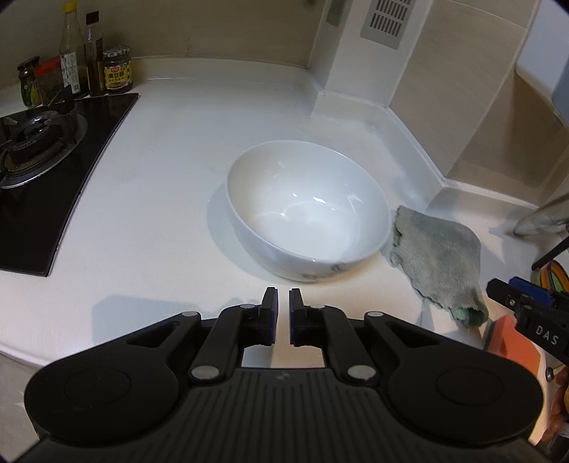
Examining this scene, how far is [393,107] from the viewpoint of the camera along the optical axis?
0.437 m

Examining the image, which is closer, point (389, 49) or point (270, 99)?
point (389, 49)

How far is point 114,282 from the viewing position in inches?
6.82

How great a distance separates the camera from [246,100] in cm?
43.6

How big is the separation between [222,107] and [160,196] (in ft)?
0.856

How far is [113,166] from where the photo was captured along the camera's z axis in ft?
0.836

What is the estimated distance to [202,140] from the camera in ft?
1.052

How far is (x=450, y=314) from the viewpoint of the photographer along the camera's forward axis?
23.6cm

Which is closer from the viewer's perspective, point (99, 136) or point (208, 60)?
point (99, 136)

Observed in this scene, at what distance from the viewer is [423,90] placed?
33.0cm

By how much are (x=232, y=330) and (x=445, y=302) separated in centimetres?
27.6

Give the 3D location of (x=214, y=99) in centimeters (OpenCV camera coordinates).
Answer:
(-15.3, -28.8, 41.5)

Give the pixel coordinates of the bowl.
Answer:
(305, 210)

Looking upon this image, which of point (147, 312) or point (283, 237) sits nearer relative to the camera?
point (147, 312)

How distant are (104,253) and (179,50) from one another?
1.834ft

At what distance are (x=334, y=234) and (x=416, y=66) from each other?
42.0 cm

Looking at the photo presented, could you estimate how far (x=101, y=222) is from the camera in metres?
0.203

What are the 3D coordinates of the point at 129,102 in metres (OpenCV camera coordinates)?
(-0.331, -0.283, 0.347)
